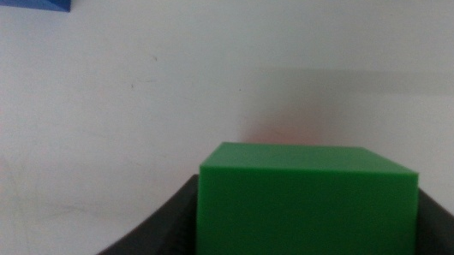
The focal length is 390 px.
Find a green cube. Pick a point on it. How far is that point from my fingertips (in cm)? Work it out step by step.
Where the fingertips would meet: at (292, 207), depth ~ 11.9 cm
Green cube: at (295, 199), depth ~ 9.4 cm
Forward = object depth - fingertip depth = 9.4 - 11.9 = -2.5 cm
Right of the fingertips ~ -0.1 cm
Down from the fingertips ~ -0.8 cm
Distance = sqrt(forward**2 + right**2 + down**2) = sqrt((-2.5)**2 + (-0.1)**2 + (-0.8)**2) = 2.6 cm
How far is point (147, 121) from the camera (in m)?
0.213
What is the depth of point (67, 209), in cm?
20.8
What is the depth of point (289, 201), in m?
0.094
